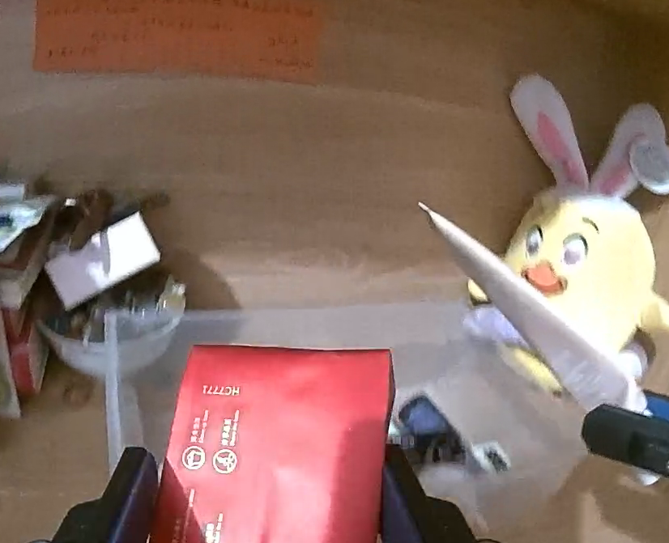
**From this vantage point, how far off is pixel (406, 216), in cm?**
44.2 centimeters

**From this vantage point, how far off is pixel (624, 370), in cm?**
16.6 centimeters

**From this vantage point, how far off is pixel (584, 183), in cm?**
41.3 centimeters

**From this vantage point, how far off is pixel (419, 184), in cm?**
43.1 centimeters

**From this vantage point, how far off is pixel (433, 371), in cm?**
39.4 centimeters

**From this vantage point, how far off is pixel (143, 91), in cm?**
32.4 centimeters

